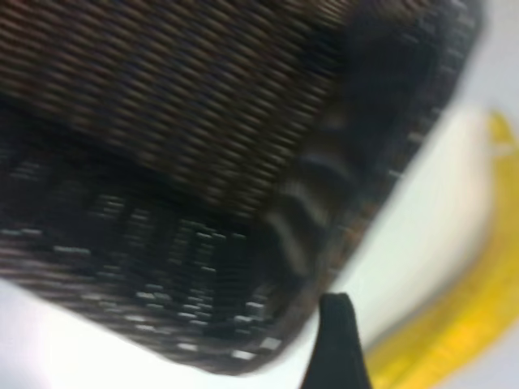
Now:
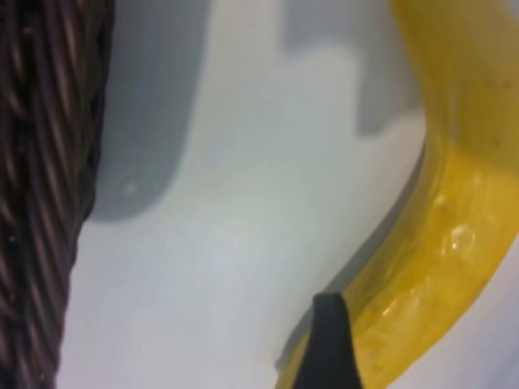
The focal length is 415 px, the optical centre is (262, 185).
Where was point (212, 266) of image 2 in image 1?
[341, 284]
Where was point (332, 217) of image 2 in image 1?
[425, 271]
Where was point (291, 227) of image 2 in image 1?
[398, 271]
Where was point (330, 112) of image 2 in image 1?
[441, 206]
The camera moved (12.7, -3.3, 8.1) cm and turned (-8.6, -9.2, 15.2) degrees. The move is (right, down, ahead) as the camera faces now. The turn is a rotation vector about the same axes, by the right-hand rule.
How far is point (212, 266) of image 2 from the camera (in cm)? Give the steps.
Match in image 1: (341, 284)
Lens distortion: small
Without the rotation = (341, 284) rotated by (8.6, 9.2, -15.2) degrees = (426, 190)
Shift in x = 426 - 212 = 214 px
Pixels from centre = 426 - 262 = 164 px
Depth = (focal length * move right - pixels from centre * move ahead) / shift = (415 * 12.7 - 164 * 8.1) / 214 = (5270.5 - 1328.4) / 214 = 3942.1 / 214 = 18.4 cm
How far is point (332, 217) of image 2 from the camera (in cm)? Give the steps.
Match in image 1: (425, 271)
Lens distortion: small
Without the rotation = (425, 271) rotated by (8.6, 9.2, -15.2) degrees = (515, 155)
Shift in x = 515 - 332 = 183 px
Pixels from centre = 515 - 262 = 253 px
Depth = (focal length * move right - pixels from centre * move ahead) / shift = (415 * 12.7 - 253 * 8.1) / 183 = (5270.5 - 2049.3) / 183 = 3221.2 / 183 = 17.6 cm
